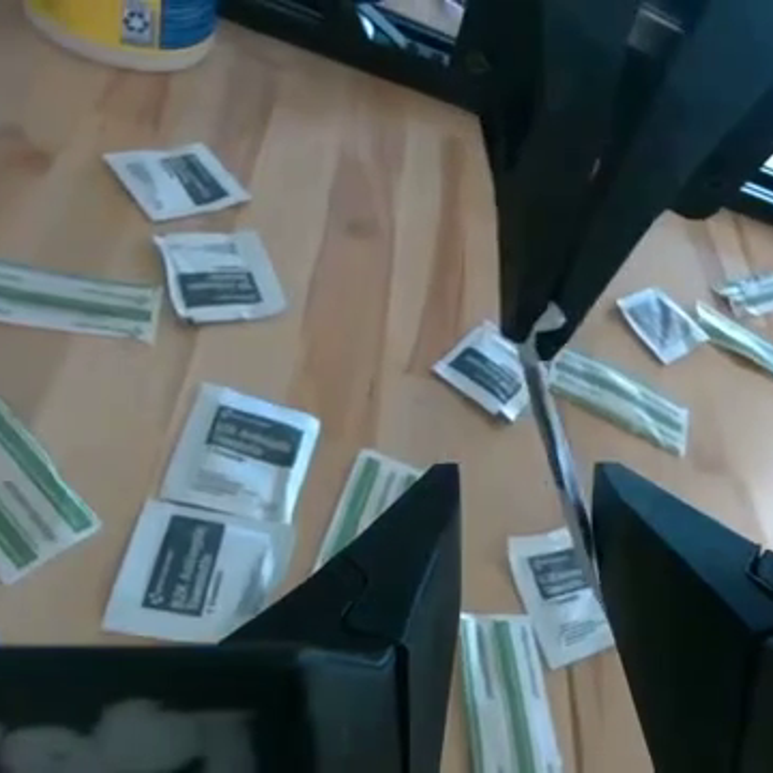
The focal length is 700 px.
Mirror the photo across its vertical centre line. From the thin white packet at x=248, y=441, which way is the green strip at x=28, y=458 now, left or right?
right
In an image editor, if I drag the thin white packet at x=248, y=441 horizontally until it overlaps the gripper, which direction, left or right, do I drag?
right
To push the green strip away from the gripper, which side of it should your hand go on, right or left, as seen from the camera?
right
